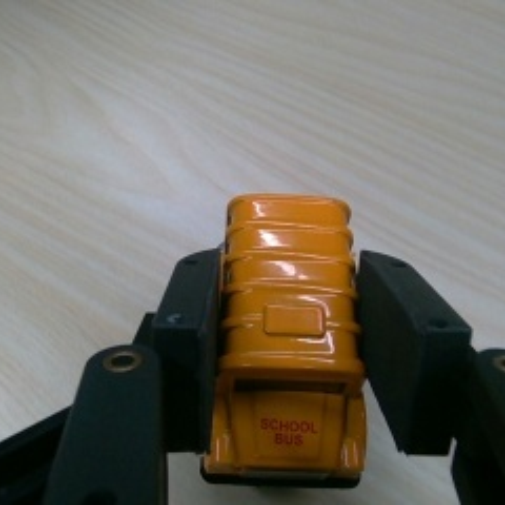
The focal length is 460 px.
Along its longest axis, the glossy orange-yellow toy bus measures 0.057 meters.
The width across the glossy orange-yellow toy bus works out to 0.025 meters.
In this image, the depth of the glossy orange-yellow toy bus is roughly 0.084 meters.
